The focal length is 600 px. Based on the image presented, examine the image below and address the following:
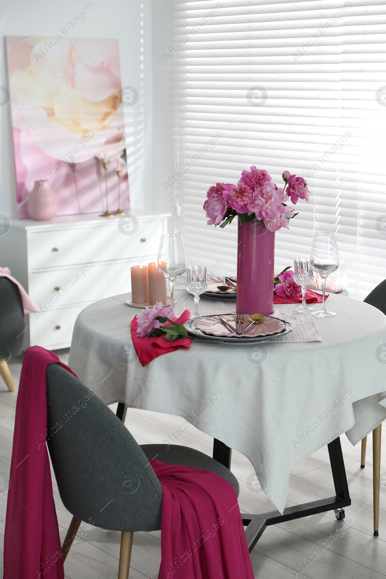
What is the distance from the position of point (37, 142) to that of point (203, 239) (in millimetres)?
1418

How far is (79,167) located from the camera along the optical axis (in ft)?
14.5

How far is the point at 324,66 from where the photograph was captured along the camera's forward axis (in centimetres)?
364

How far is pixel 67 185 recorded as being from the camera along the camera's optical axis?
173 inches

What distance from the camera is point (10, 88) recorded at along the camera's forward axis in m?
4.05

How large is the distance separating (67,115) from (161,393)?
3203 millimetres

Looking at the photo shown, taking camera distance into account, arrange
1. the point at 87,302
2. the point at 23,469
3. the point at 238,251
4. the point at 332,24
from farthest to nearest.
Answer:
the point at 87,302 > the point at 332,24 > the point at 238,251 > the point at 23,469

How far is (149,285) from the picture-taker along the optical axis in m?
2.06

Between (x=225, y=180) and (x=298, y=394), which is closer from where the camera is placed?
(x=298, y=394)

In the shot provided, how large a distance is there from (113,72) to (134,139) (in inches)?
21.5

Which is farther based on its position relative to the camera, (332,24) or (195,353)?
(332,24)

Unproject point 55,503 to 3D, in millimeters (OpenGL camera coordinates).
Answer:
(-537, -839, -2355)

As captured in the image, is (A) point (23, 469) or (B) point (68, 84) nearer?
(A) point (23, 469)

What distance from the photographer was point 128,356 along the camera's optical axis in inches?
65.9

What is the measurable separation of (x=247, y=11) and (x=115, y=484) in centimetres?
359

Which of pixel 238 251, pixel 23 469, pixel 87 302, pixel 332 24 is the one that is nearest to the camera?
pixel 23 469

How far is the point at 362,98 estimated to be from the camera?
3451 millimetres

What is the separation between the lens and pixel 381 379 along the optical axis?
176 centimetres

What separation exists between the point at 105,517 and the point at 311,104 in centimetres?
301

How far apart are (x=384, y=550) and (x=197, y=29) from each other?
3.76 m

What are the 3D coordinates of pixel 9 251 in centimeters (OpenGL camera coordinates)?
(-121, 25, -397)

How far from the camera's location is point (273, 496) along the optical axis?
1.56 meters

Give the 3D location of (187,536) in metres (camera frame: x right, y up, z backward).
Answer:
(-0.01, -0.59, -1.45)
